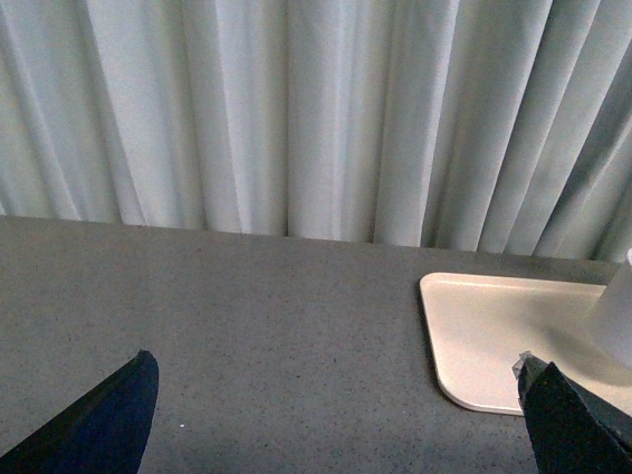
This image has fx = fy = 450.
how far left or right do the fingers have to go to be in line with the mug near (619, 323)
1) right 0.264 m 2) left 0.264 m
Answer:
1
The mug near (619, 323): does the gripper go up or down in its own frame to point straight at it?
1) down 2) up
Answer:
1
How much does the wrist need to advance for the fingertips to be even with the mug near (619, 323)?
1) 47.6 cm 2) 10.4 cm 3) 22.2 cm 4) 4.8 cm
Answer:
3
